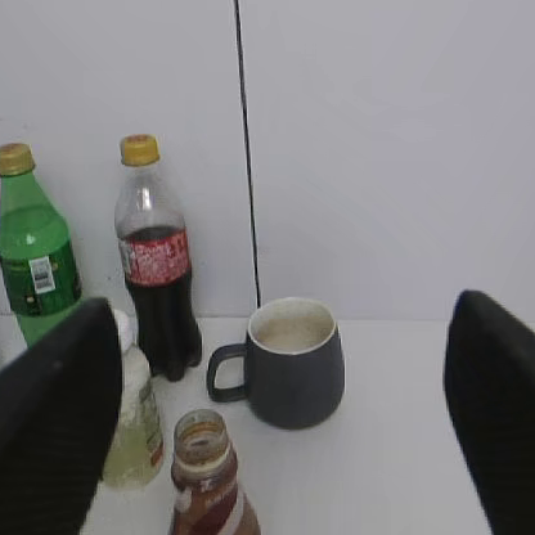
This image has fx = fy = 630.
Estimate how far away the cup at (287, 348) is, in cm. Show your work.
True size ≈ 10.8 cm
Edge pixels: (259, 417), (308, 300)
Size in the image = sqrt((308 - 259)^2 + (417 - 300)^2) = 127 px
Distance = focal length * true size / size in the image = 630 * 10.8 / 127 = 53.6 cm
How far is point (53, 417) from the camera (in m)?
0.09
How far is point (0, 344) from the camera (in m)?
0.67
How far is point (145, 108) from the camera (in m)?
0.59
